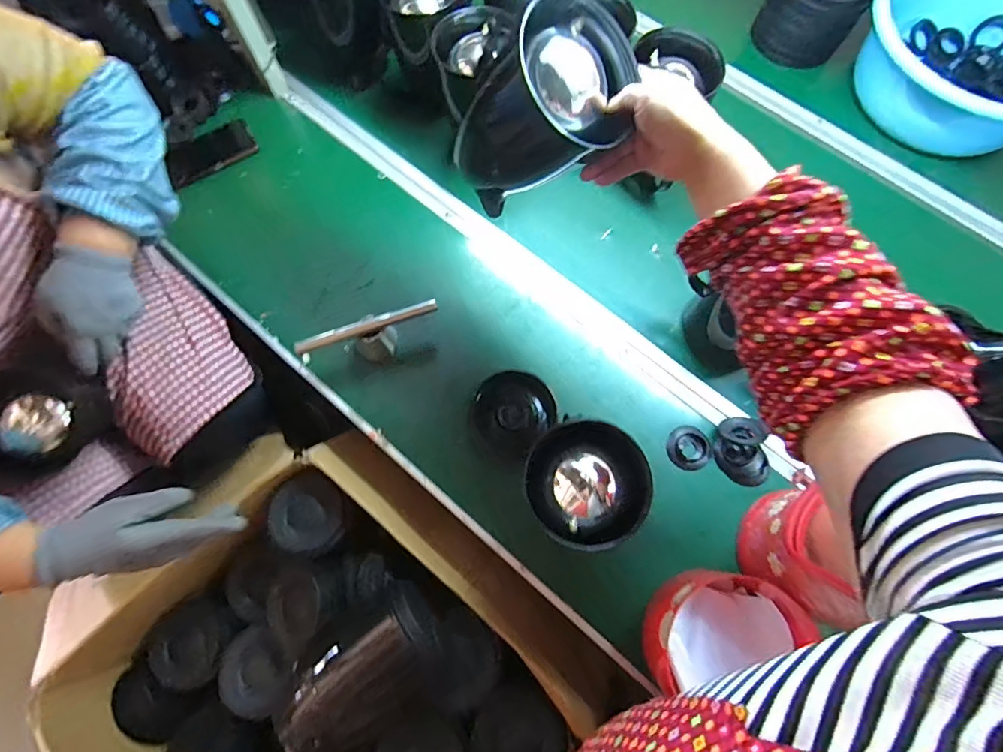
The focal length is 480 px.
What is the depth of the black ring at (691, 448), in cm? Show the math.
Edge pixels: (665, 448), (711, 448)
Physical span ≈ 6.5 cm
Apparent span = 711 - 665 = 46 px
Depth = focal length × physical span / apparent span = 480 × 6.5 / 46 = 67.8 cm
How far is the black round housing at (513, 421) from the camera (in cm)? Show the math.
Edge pixels: (541, 380), (483, 442)
Physical span ≈ 12.2 cm
Apparent span = √((541 - 483)² + (442 - 380)²) = 85 px
Depth = focal length × physical span / apparent span = 480 × 12.2 / 85 = 68.9 cm
